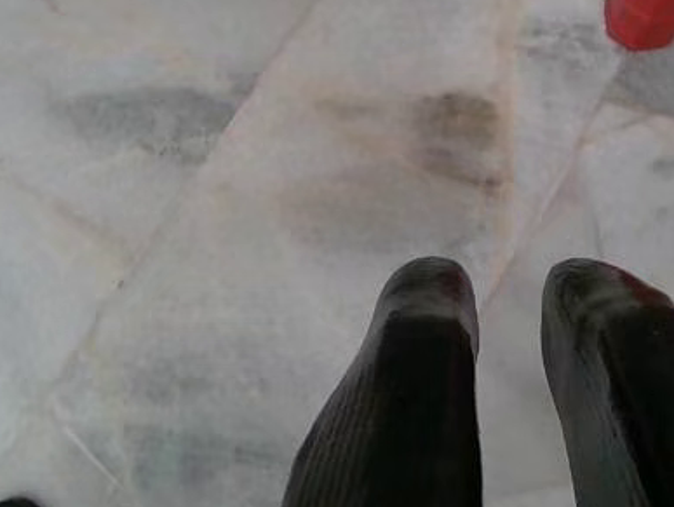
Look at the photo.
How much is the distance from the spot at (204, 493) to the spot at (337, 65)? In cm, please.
The spot at (204, 493) and the spot at (337, 65) sit about 44.1 cm from each other.
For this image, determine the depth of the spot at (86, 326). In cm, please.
Relative to the camera, the spot at (86, 326) sits at a depth of 71.4 cm.
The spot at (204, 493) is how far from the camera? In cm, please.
Along the camera's viewing axis, the spot at (204, 493) is 66.8 cm out.
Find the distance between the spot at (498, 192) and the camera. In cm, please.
The distance from the camera to the spot at (498, 192) is 69.8 cm.
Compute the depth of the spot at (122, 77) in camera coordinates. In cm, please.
The distance from the camera to the spot at (122, 77) is 76.7 cm.
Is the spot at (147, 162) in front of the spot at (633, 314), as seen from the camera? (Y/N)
N.
